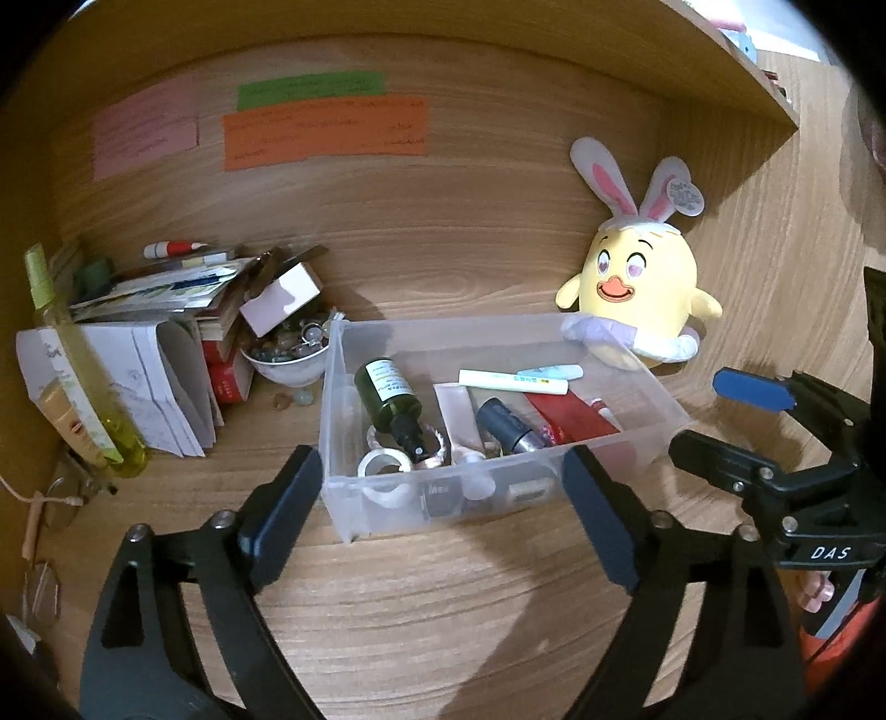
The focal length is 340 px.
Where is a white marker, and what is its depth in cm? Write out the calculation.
Position in the image: (475, 378)
Edge pixels: (459, 377), (567, 388)
Size in pixels = sqrt((567 - 459)^2 + (388 - 377)^2) = 109 px
Real size: about 10.7 cm
Distance = focal length * real size / size in pixels = 340 * 10.7 / 109 = 33.4 cm
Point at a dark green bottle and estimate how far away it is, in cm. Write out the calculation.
Position in the image: (392, 406)
Edge pixels: (373, 425), (416, 397)
Size in pixels = sqrt((416 - 373)^2 + (425 - 397)^2) = 51 px
Real size: about 3.9 cm
Distance = focal length * real size / size in pixels = 340 * 3.9 / 51 = 26.0 cm
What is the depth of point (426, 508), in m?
0.194
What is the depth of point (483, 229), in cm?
36.8
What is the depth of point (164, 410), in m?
0.201
